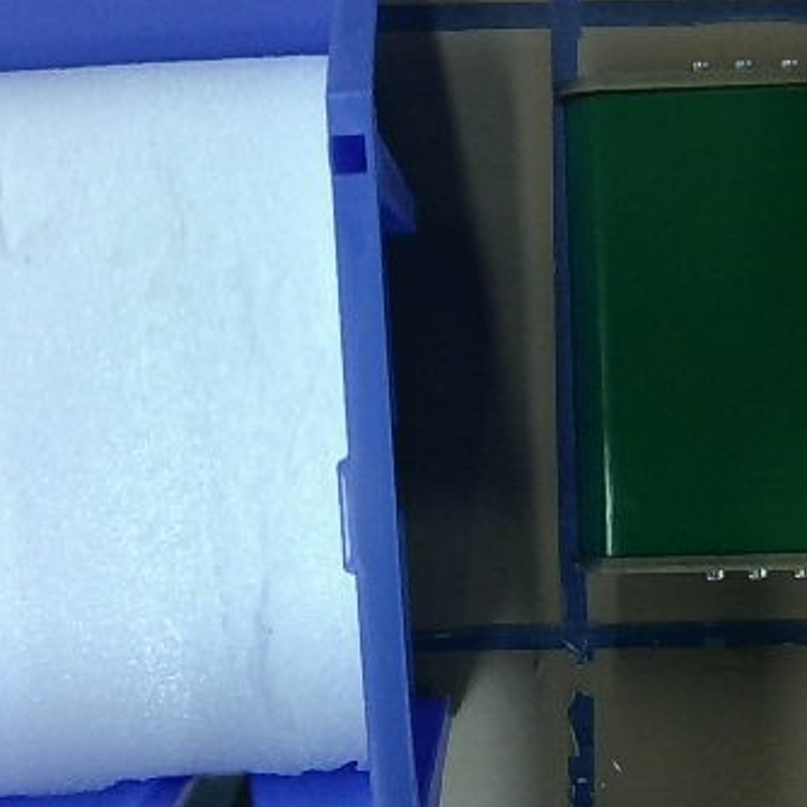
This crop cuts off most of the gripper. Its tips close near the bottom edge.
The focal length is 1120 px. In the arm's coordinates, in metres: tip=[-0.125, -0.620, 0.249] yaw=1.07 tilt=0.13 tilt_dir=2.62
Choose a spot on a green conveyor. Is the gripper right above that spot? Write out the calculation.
Green conveyor: at (779, 378)
Where the gripper would land: (537, 554)
Gap right in the image ≈ 0.075 m
Gap up in the image ≈ 0.064 m
Image right, in the arm's axes = (cos(yaw), sin(yaw)) = (cos(1.07), sin(1.07)) = (0.480, 0.877)
Image up, in the arm's axes = (-sin(yaw), cos(yaw)) = (-0.877, 0.480)
Move = gap right × image right + gap up × image up = 0.075 × (0.480, 0.877) + 0.064 × (-0.877, 0.480) = (-0.020, 0.096) m
Goal = tip + move = (-0.125, -0.620) + (-0.020, 0.096) = (-0.145, -0.524) m
Length of the move = √((-0.020)² + 0.096²) = 0.098 m
Lined up (within 0.02 m)? 0.098 ≥ 0.02, so no
